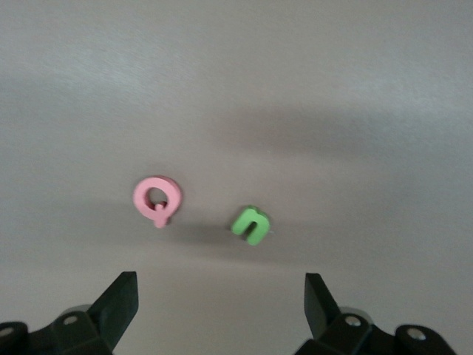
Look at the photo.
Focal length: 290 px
If the pink letter near (157,199) were slid sideways to the nearer side edge of the photo, which edge would it reach, right or left? Left.
In this photo, which way should my eyes move to go from the pink letter near (157,199) to the green letter near (260,224), right or left? Right.
